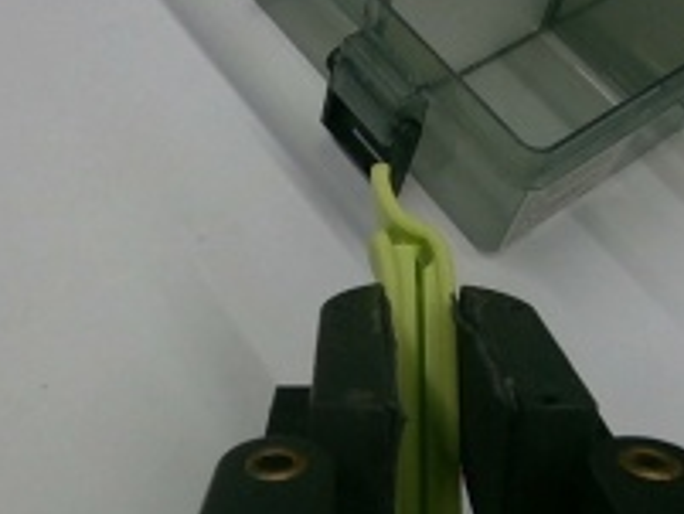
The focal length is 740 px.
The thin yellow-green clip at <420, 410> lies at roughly 8.6cm from the camera.
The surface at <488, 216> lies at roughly 16.1cm from the camera.
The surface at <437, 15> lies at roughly 17.0cm from the camera.
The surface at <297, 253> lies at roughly 17.0cm from the camera.
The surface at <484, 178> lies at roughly 15.2cm from the camera.
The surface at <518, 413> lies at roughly 6.7cm from the camera.
